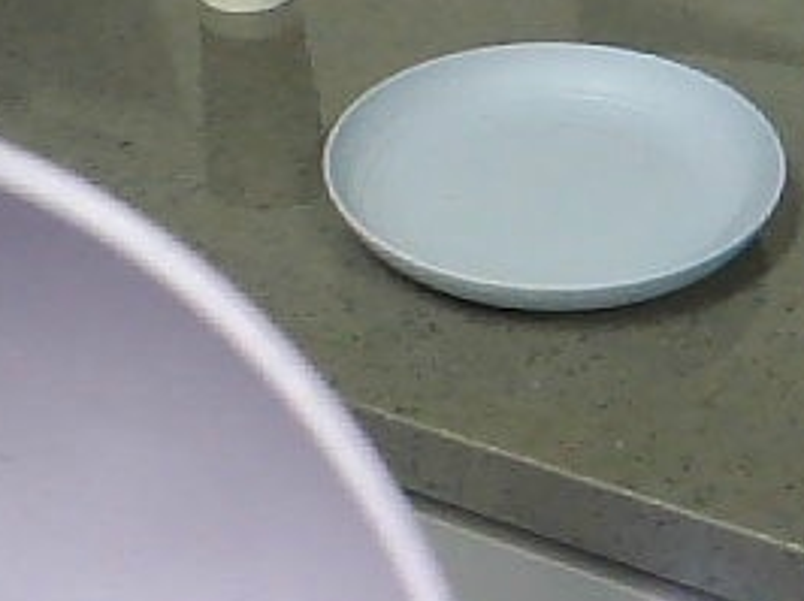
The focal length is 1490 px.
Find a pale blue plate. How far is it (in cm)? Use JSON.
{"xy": [527, 176], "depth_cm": 75.2}
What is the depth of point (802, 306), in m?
0.682
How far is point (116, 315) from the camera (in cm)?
13.2
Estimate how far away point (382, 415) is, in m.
0.626
